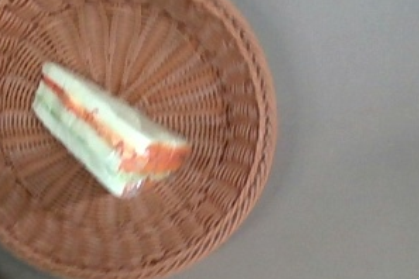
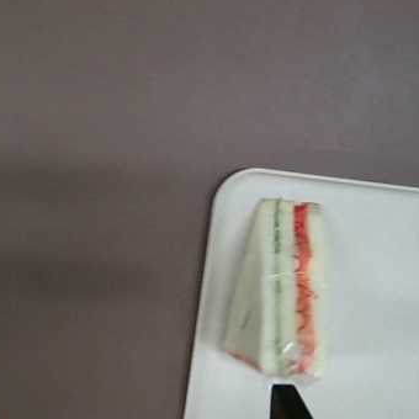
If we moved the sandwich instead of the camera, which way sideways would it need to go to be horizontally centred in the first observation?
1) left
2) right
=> 2
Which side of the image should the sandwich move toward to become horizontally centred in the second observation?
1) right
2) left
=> 2
